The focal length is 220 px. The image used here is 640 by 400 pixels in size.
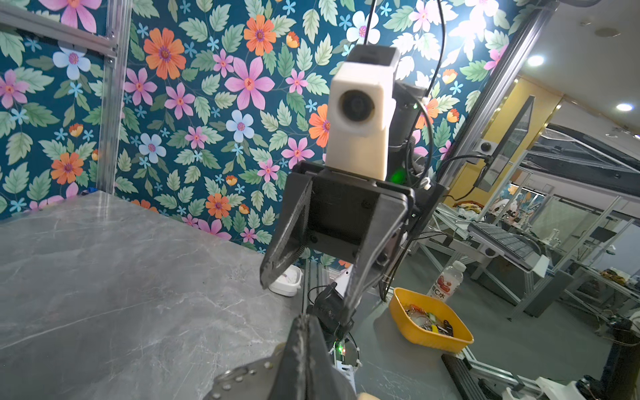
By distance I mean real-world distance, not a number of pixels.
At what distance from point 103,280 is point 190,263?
0.573ft

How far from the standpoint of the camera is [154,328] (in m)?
0.43

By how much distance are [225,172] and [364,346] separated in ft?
2.08

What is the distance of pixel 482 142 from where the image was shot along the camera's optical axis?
644mm

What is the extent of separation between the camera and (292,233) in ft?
0.57

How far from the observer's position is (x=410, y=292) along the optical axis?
30.09 inches

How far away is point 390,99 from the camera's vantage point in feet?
0.47

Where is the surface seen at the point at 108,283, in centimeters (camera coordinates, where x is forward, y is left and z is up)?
(47.0, 41.7, -15.9)

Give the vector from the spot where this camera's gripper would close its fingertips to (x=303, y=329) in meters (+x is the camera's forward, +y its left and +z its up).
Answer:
(-0.012, 0.000, 0.007)

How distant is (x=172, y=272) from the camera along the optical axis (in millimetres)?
556

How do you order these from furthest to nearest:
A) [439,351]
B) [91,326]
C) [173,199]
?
[173,199] > [439,351] > [91,326]

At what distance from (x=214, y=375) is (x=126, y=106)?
75.0 centimetres

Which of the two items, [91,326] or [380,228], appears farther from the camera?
[91,326]

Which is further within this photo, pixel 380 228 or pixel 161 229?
pixel 161 229

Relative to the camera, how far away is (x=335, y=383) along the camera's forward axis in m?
0.06

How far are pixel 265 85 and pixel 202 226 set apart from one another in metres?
0.50

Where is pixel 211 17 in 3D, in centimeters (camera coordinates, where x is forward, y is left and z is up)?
(60.7, 25.9, 47.1)

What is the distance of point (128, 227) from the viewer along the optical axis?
0.62 meters

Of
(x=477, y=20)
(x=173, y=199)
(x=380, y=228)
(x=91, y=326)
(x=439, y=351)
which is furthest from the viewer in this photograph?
(x=173, y=199)

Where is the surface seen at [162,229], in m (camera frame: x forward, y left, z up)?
(0.671, 0.434, -0.076)

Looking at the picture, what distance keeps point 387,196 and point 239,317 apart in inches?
19.30

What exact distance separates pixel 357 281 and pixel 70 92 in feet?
2.72

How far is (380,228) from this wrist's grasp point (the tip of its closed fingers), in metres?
0.08

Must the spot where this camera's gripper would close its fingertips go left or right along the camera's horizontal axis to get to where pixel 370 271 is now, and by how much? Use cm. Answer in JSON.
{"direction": "right", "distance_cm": 4.1}

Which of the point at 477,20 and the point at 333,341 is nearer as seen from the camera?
the point at 333,341

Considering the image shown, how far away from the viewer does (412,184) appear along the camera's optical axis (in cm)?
27.1

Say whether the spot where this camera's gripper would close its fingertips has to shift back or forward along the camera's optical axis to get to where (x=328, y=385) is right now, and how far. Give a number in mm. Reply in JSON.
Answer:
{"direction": "back", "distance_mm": 34}
